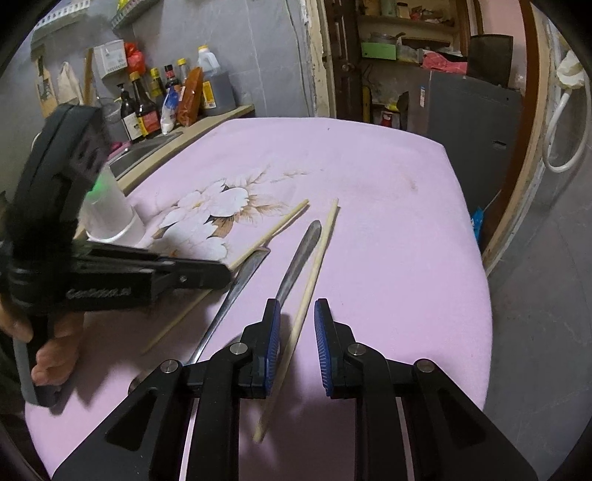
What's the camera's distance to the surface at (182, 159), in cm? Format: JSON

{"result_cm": 36.5}

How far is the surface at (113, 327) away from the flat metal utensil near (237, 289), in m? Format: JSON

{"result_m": 0.124}

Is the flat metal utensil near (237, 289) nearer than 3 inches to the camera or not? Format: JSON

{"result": false}

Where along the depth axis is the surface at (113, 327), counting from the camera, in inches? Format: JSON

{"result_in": 5.6}

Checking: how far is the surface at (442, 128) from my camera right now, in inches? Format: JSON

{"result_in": 28.2}

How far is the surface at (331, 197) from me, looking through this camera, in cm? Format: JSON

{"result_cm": 21.9}

